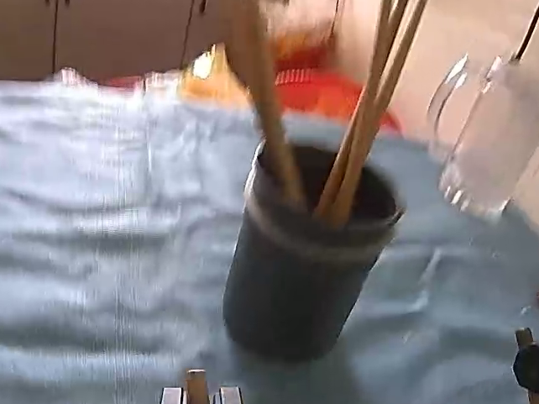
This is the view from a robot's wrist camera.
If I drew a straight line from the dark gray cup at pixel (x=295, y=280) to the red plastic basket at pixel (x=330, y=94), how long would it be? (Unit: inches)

30.4 inches.

